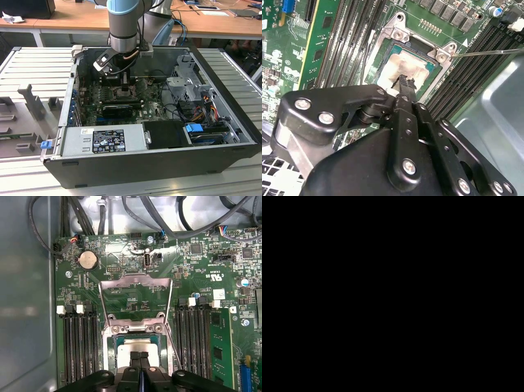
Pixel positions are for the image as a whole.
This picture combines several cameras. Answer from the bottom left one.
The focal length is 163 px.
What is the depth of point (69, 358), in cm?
17.8
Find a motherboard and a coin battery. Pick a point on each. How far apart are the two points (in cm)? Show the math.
Motherboard: at (196, 277), depth ≈ 18.2 cm
Coin battery: at (86, 260), depth ≈ 18.0 cm
Difference in the image plane ≈ 12.5 cm
Depth difference = 18.2 - 18.0 = 0.2 cm
Straight-line distance = sqrt(difference in the image plane^2 + depth difference^2) = sqrt(12.5^2 + 0.2^2) = 12.5 cm
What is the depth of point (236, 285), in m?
0.181
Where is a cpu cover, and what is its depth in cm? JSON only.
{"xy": [135, 281], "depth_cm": 18.0}
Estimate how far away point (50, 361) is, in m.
0.170
